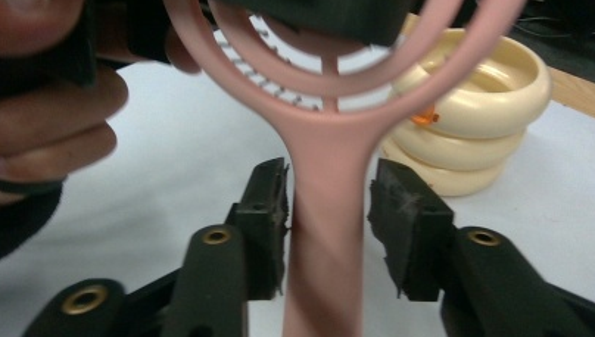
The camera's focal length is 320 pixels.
### Give me the depth of the cream bowl seen at (x=474, y=103). (in cm)
18.9

### From where this photo was taken, how far away is the surface at (x=106, y=206) in cm?
27.3

### What's the distance to the brush seen at (x=326, y=175) from the camera position in cm?
8.6

### From where this photo was taken, how far away is the surface at (x=413, y=325) in cm?
20.1

### Verify: the surface at (x=28, y=311) has smaller depth from the camera than the surface at (x=46, y=127). Reply YES or NO.
NO

### What's the depth of the surface at (x=102, y=89) in this frame in cm?
11.9

